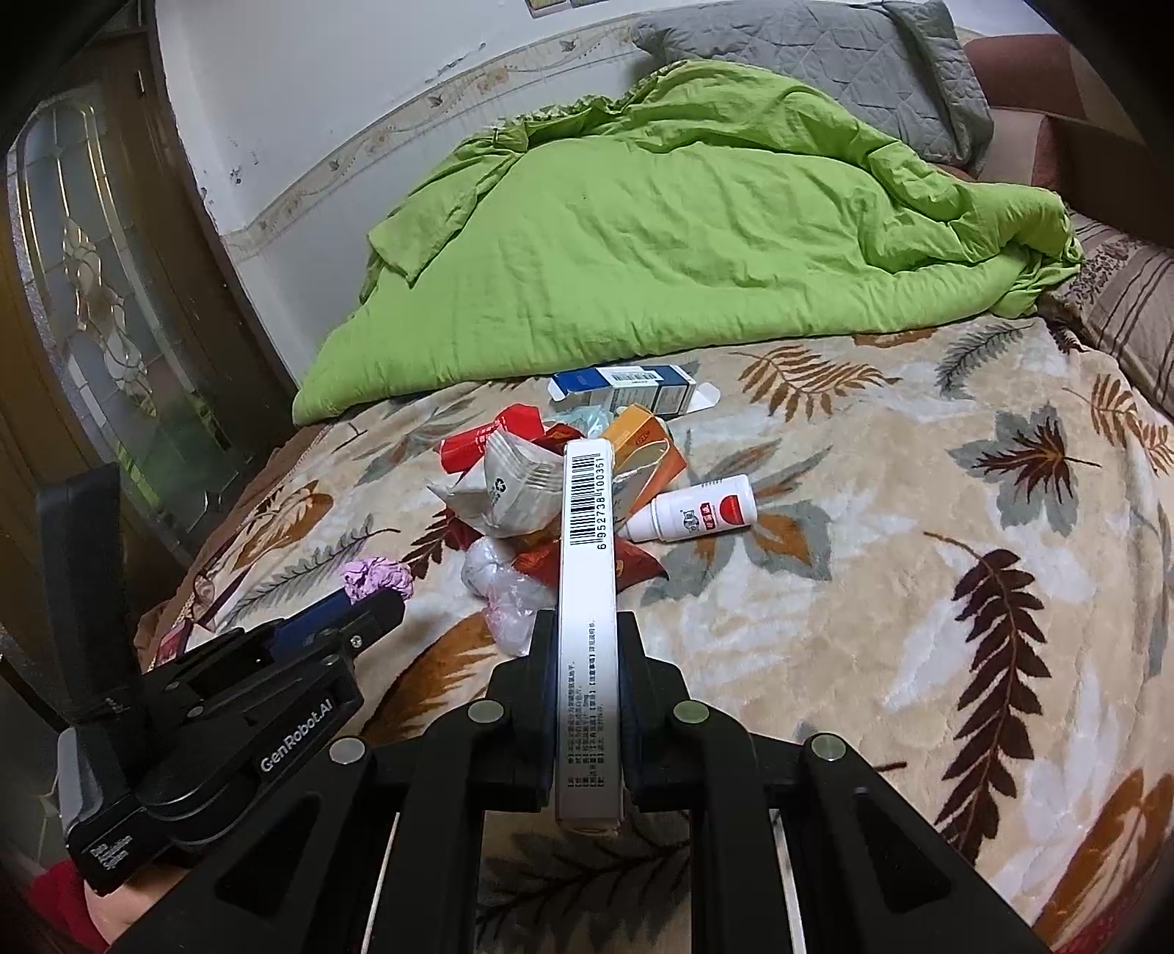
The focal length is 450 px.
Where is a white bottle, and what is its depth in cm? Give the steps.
Pixel: (719, 505)
Edges: (681, 490), (692, 537)
Apparent size = sqrt((692 - 681)**2 + (537 - 490)**2) = 48 px
Actual size ~ 2.8 cm
Depth = focal length * actual size / apparent size = 450 * 2.8 / 48 = 26.2 cm
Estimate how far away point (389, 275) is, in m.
0.62
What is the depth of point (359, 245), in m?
0.85
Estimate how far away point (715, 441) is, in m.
0.33
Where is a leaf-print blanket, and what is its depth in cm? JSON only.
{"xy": [947, 588], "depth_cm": 17.0}
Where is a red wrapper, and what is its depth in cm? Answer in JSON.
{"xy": [462, 448], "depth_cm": 24.9}
